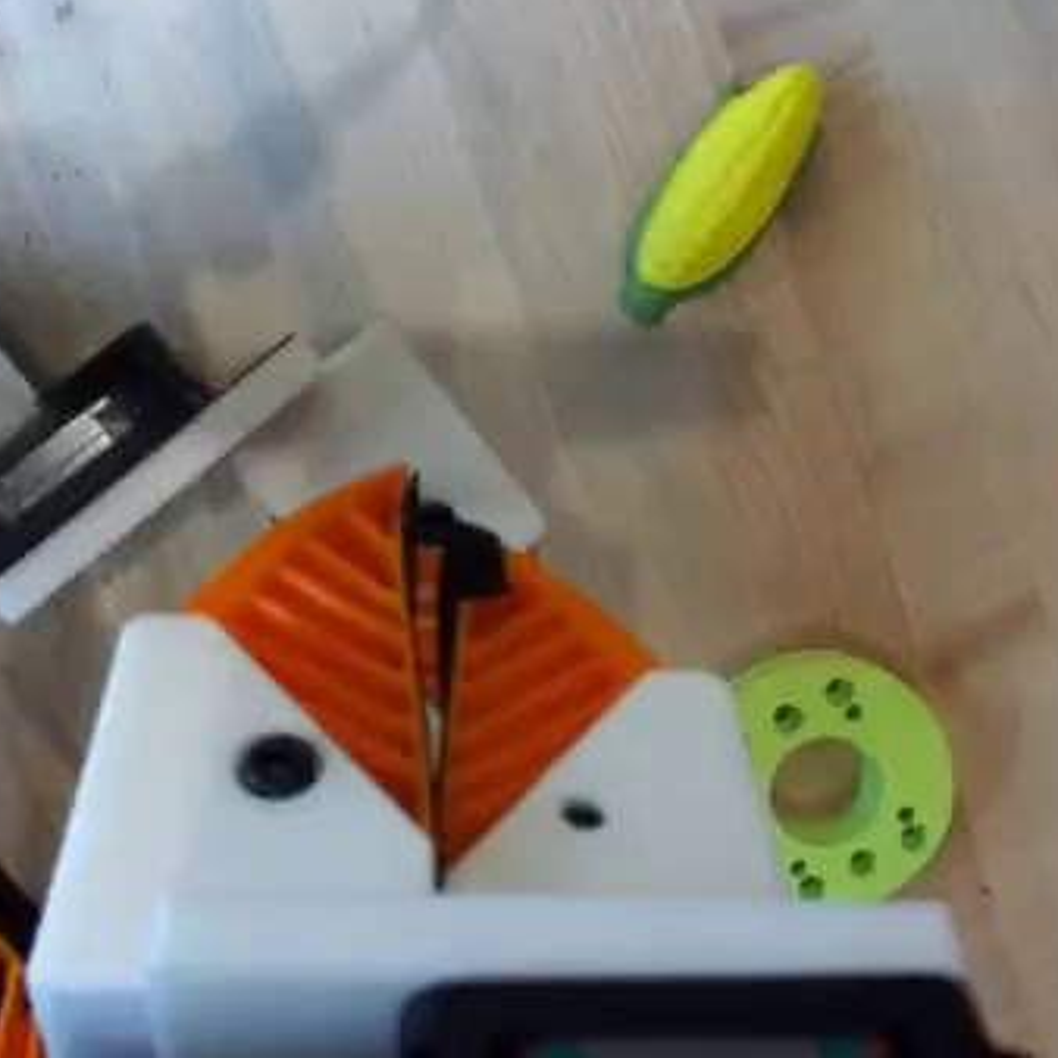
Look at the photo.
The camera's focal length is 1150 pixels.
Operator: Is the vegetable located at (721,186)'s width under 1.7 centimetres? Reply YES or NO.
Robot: NO
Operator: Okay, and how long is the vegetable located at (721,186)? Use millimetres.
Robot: Roughly 94 millimetres.
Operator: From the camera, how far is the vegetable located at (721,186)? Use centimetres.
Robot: Close to 34.8 centimetres.
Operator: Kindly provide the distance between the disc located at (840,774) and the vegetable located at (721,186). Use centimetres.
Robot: approx 20.6 centimetres
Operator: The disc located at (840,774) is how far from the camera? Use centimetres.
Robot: Approximately 39.8 centimetres.
